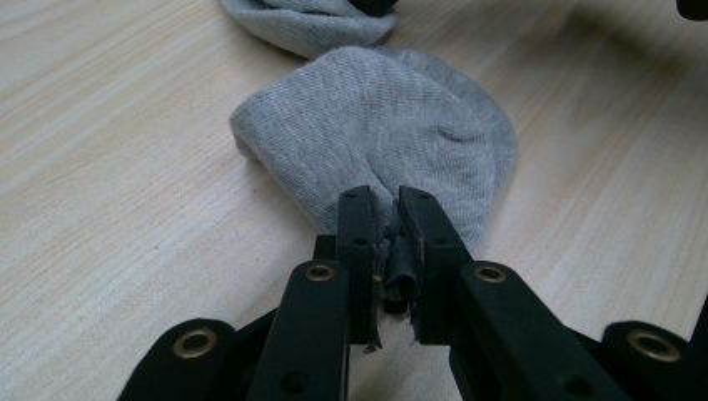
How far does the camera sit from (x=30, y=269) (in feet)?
0.342

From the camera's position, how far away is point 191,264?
10.9 cm

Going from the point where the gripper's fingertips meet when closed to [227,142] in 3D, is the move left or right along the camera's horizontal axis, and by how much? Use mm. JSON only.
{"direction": "left", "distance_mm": 54}

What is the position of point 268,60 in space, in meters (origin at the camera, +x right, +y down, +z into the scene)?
(-0.035, -0.057, 0.147)

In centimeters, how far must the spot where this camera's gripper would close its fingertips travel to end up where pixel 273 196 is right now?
3.9

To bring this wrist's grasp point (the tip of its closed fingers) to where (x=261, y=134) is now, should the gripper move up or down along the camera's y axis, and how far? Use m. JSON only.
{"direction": "up", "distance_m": 0.024}

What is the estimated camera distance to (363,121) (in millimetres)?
104

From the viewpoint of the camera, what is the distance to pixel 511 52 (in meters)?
0.162

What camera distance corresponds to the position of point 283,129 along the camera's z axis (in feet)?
0.310

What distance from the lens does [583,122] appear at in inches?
5.81

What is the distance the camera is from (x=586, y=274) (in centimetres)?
11.9

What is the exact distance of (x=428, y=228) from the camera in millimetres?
79

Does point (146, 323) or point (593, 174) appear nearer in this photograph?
point (146, 323)

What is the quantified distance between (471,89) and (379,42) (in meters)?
0.046

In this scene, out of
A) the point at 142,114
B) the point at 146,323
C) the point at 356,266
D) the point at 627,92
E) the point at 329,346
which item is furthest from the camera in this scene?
the point at 627,92

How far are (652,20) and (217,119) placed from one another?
0.214 metres

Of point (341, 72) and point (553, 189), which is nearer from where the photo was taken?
point (341, 72)

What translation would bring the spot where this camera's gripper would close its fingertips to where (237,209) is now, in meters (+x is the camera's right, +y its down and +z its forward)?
(-0.047, -0.005, 0.005)

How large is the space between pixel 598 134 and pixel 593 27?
67 mm

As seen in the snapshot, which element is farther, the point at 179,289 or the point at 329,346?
the point at 179,289

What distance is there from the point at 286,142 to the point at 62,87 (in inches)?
3.99

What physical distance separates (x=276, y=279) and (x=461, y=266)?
59mm

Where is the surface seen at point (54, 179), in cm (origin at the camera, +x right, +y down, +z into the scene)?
(-9.7, -0.7, 11.7)

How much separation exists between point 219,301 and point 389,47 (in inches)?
4.69

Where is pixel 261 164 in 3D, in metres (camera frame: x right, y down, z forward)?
(-0.032, -0.013, 0.126)

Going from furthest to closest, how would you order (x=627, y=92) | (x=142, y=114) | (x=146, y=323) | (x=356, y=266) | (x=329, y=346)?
(x=627, y=92), (x=142, y=114), (x=146, y=323), (x=356, y=266), (x=329, y=346)

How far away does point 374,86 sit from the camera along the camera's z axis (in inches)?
4.14
